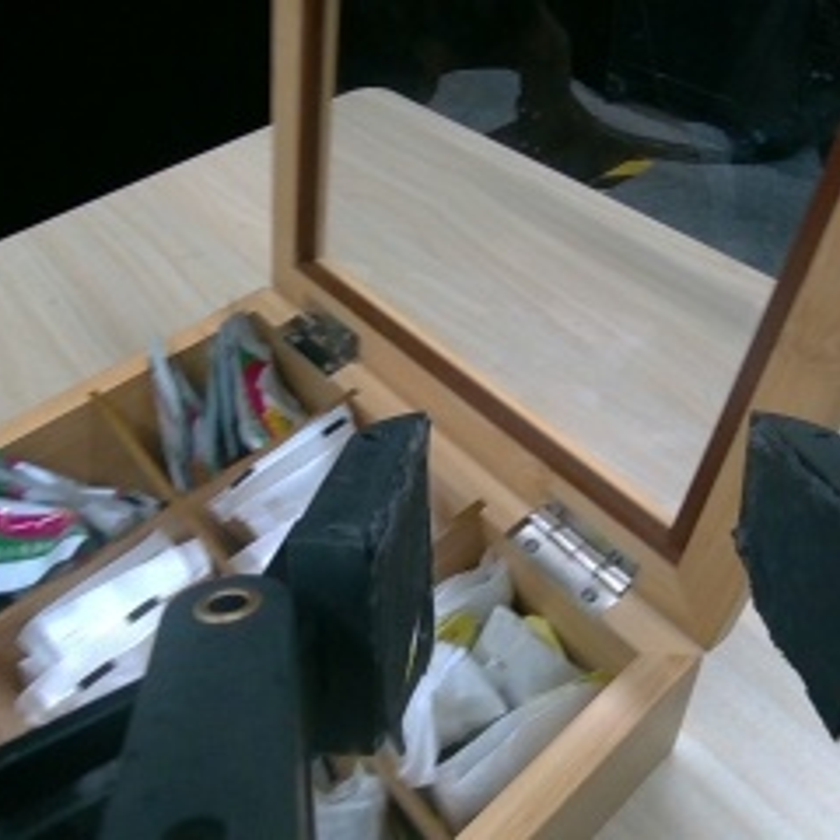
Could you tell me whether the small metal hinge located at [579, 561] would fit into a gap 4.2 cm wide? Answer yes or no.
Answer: yes
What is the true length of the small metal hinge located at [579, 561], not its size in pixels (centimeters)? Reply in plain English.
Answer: The object referred to as the small metal hinge located at [579, 561] is roughly 3.7 cm long.
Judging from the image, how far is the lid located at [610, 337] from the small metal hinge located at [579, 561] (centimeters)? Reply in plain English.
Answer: Measured point to point, the lid located at [610, 337] and the small metal hinge located at [579, 561] are 6.7 cm apart.
